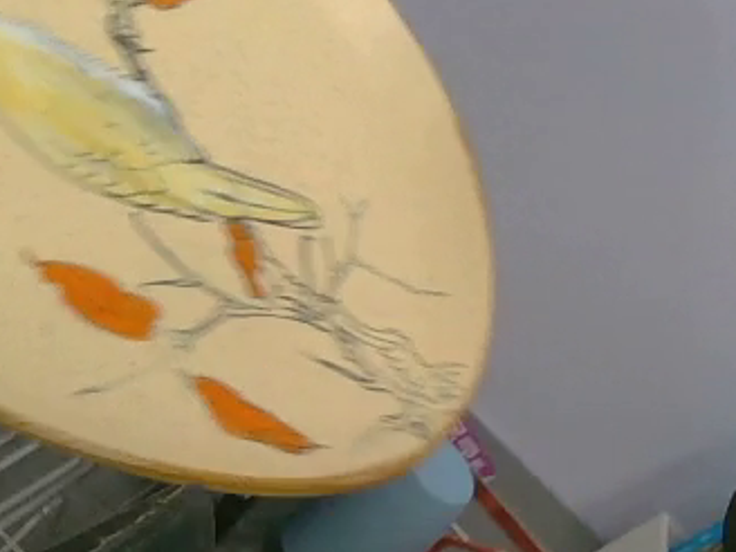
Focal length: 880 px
Give the pixel coordinates of the bird-painted plate.
(99, 158)
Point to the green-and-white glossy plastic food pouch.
not visible
